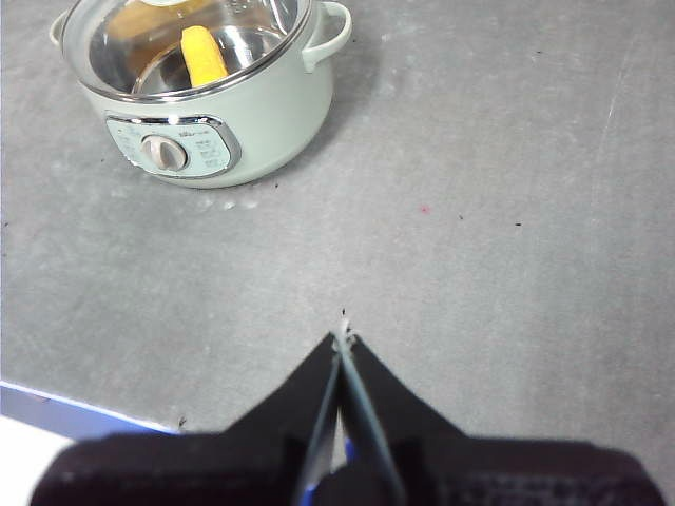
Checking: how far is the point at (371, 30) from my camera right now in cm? 61.0 cm, roughly.
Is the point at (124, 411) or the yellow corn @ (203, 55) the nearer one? I'd say the point at (124, 411).
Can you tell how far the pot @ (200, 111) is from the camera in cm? The pot @ (200, 111) sits about 40.0 cm away.
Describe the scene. A pale green electric pot with a clear lid sits on a grey surface, with a yellow item visible inside it. The rest of the surface is mostly bare, apart from a few small specks. Dark gripper fingers reach in from the bottom edge.
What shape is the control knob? Round
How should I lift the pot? Hold it level by both side handles, after making sure it's switched off and cool.
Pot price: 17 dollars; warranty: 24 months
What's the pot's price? The pot's price is 17 dollars.
